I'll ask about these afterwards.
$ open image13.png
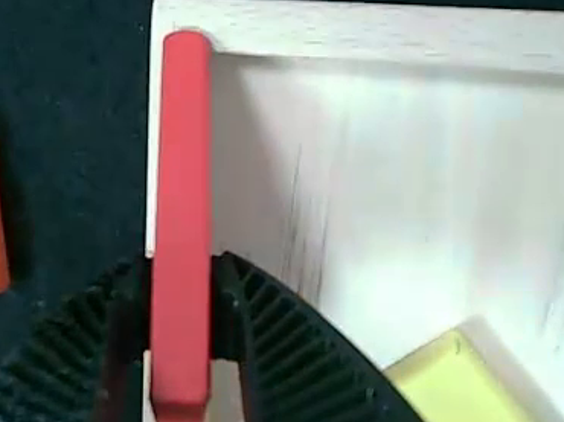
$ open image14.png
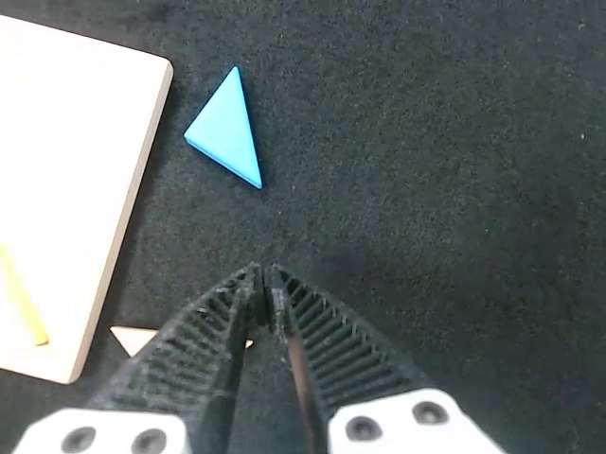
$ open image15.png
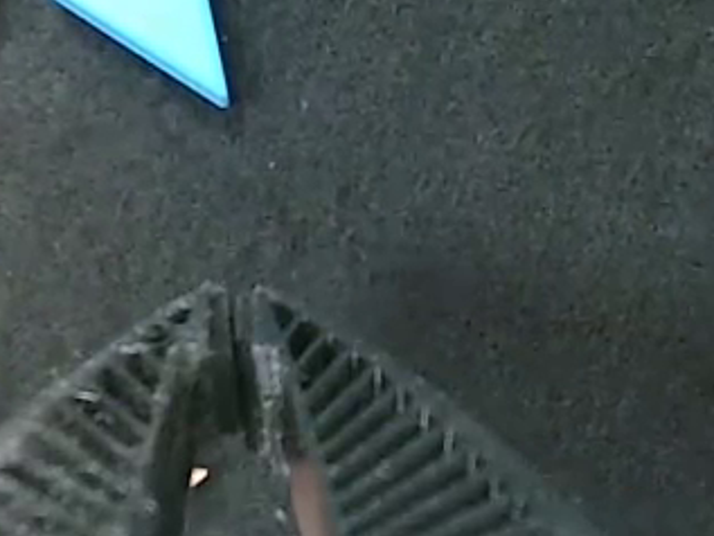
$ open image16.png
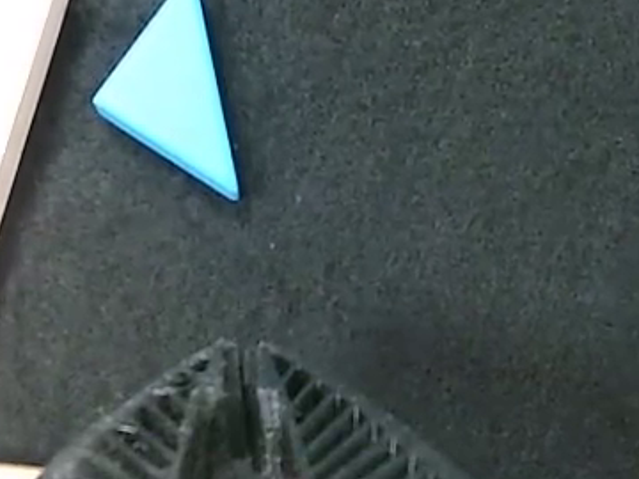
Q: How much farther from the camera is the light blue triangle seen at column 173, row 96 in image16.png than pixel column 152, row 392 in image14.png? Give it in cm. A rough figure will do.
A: 8 cm.
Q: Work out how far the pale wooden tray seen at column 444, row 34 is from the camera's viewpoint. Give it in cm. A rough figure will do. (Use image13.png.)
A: 13 cm.
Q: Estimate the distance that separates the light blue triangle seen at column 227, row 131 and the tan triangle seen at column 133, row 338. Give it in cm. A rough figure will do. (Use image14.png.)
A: 8 cm.
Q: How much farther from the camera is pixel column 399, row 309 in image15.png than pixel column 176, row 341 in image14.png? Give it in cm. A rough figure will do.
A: 7 cm.
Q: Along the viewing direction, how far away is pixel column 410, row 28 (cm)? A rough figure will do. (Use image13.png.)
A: 13 cm.
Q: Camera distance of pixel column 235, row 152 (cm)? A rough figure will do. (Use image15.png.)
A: 16 cm.
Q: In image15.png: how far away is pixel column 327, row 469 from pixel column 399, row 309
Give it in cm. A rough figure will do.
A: 6 cm.
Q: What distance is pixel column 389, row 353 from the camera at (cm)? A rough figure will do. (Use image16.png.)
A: 16 cm.
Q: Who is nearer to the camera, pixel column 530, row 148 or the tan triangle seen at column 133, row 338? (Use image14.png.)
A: The tan triangle seen at column 133, row 338.
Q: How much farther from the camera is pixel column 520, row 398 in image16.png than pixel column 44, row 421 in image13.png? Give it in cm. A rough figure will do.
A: 7 cm.
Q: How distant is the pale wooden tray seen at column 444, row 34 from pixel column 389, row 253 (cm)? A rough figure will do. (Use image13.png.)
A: 4 cm.
